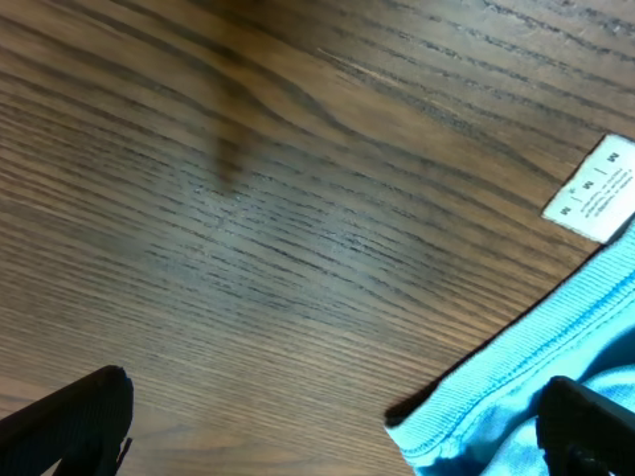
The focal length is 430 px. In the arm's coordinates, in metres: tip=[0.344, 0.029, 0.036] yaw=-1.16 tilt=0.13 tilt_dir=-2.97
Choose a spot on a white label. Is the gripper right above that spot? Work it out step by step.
White label: pixel (607, 187)
Where the gripper would land: (339, 265)
Error right in the picture ≈ 0.071 m
Error up in the picture ≈ 0.030 m
Picture right, in the arm's axes = (cos(yaw), sin(yaw)) = (cos(-1.16), sin(-1.16)) = (0.399, -0.917)
Picture up, in the arm's axes = (-sin(yaw), cos(yaw)) = (0.917, 0.399)
Move = error right × picture right + error up × picture up = 0.071 × (0.399, -0.917) + 0.030 × (0.917, 0.399) = (0.056, -0.053) m
Goal = tip + move = (0.344, 0.029) + (0.056, -0.053) = (0.400, -0.024) m
Distance to move = √(0.056² + (-0.053)²) = 0.077 m
Lined up (within 0.02 m)? 0.077 ≥ 0.02, so no
